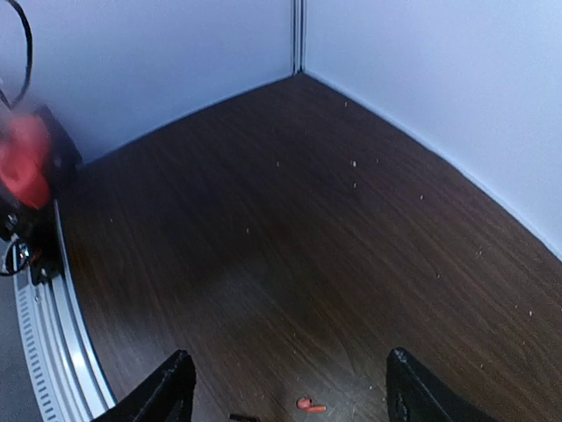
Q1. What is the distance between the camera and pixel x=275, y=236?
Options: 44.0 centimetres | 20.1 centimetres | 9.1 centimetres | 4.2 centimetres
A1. 44.0 centimetres

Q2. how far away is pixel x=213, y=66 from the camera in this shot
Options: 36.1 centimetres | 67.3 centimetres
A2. 67.3 centimetres

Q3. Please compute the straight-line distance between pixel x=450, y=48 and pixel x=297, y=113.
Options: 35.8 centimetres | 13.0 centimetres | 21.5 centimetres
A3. 35.8 centimetres

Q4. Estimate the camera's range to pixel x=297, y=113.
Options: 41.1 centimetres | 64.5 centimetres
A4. 64.5 centimetres

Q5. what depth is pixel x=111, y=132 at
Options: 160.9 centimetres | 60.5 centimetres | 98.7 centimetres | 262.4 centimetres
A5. 60.5 centimetres

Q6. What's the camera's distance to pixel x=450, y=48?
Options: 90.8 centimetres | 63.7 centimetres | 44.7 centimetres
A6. 44.7 centimetres

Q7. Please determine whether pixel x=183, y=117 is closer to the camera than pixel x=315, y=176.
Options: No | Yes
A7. No

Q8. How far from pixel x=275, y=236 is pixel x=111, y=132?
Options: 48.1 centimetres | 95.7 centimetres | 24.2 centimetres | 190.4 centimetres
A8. 48.1 centimetres

